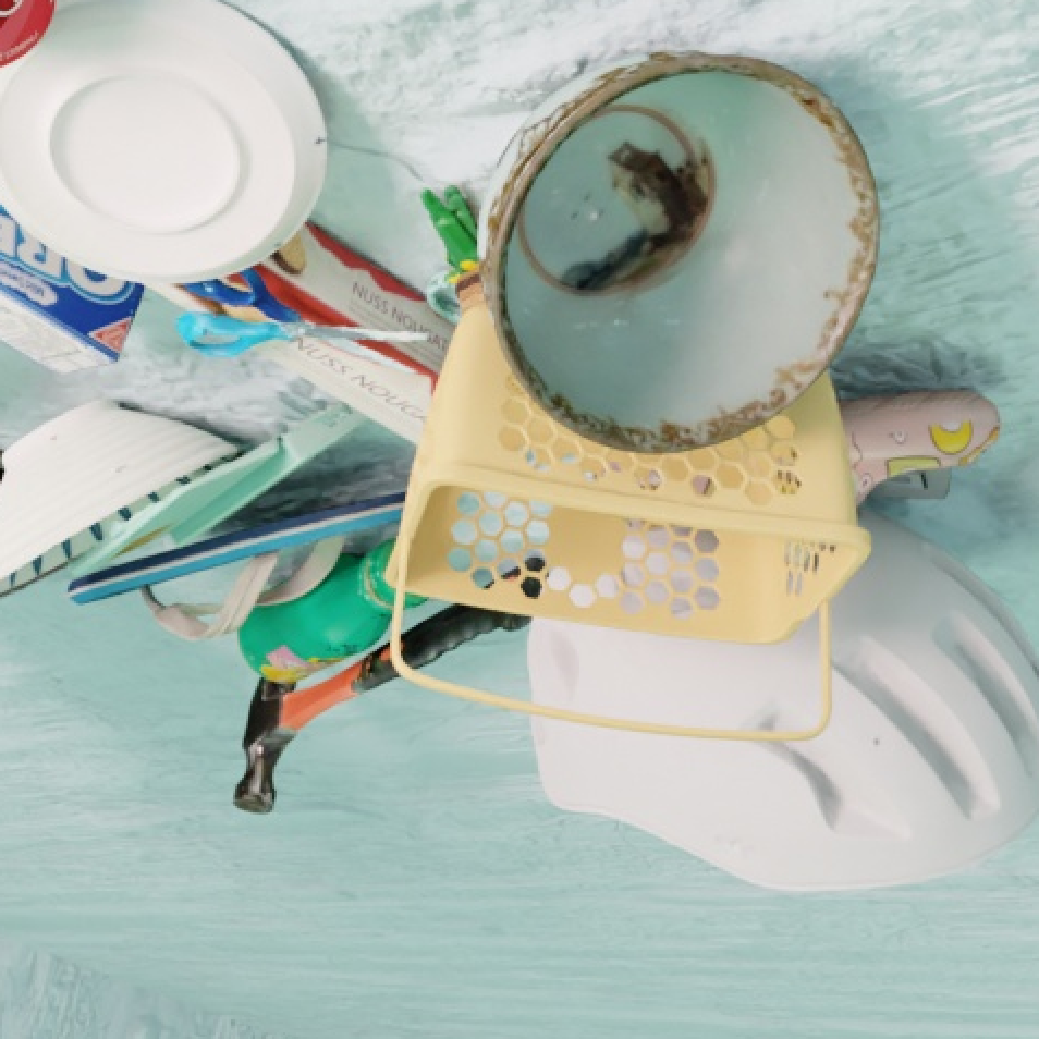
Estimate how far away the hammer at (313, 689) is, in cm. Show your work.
Edges: (238, 808), (508, 615)
True size across the line of sight ~ 22.8 cm
Size in pixels = sqrt((508 - 238)**2 + (808 - 615)**2) = 332 px
Focal length ~ 2000 px
Distance = focal length * true size / size in pixels = 2000 * 22.8 / 332 = 137.3 cm
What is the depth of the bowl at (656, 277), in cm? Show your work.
Edges: (679, 54), (679, 452)
True size across the line of sight ~ 15.7 cm
Size in pixels = 452 - 54 = 398 px
Distance = focal length * true size / size in pixels = 2000 * 15.7 / 398 = 78.9 cm
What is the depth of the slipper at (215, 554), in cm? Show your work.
Edges: (67, 591), (400, 505)
True size across the line of sight ~ 21.6 cm
Size in pixels = sqrt((400 - 67)**2 + (591 - 505)**2) = 344 px
Distance = focal length * true size / size in pixels = 2000 * 21.6 / 344 = 125.6 cm
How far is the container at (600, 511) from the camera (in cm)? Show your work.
Edges: (416, 449), (864, 563)
True size across the line of sight ~ 19.6 cm
Size in pixels = sqrt((864 - 416)**2 + (563 - 449)**2) = 462 px
Distance = focal length * true size / size in pixels = 2000 * 19.6 / 462 = 84.8 cm
